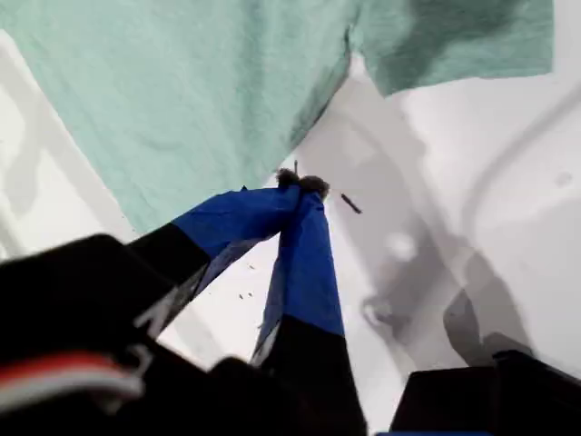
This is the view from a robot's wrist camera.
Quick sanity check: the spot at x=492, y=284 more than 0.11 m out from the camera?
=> Yes.
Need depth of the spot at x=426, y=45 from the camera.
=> ~0.208 m.
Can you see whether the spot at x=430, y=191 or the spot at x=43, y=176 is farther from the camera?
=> The spot at x=43, y=176.
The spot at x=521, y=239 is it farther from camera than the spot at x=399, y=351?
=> No.
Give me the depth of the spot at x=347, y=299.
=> ~0.295 m.
